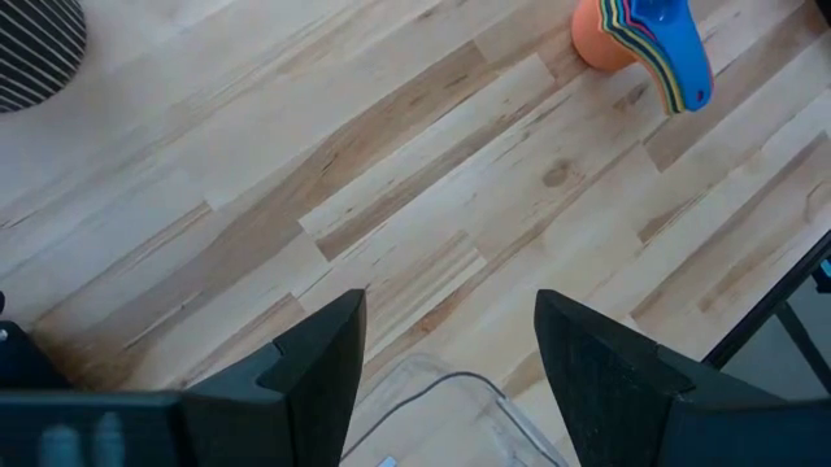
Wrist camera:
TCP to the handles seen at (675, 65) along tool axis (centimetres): 29.3
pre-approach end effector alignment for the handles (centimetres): right: 21.1 and up: 7.2
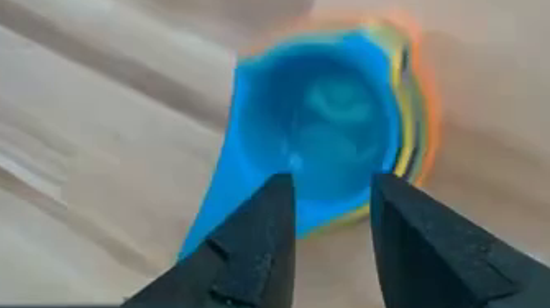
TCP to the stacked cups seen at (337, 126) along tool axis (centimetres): 10.0
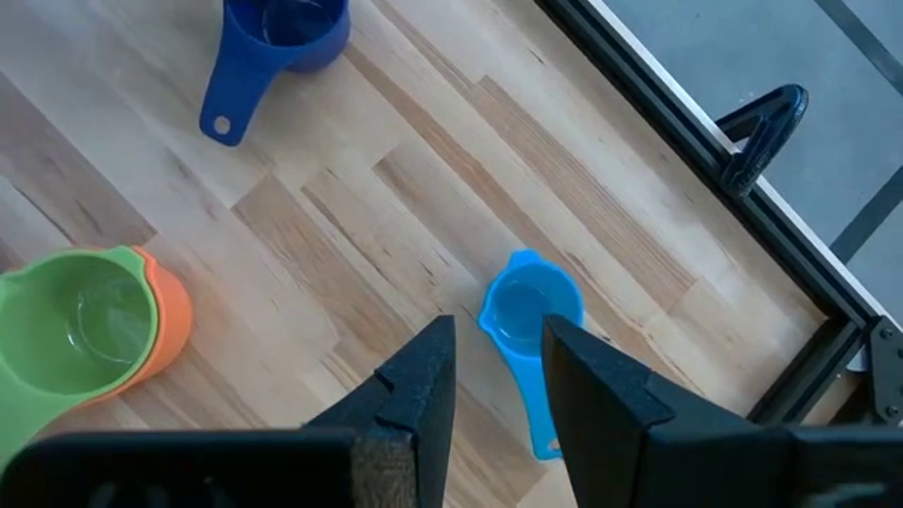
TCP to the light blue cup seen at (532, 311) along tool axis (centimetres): 18.4
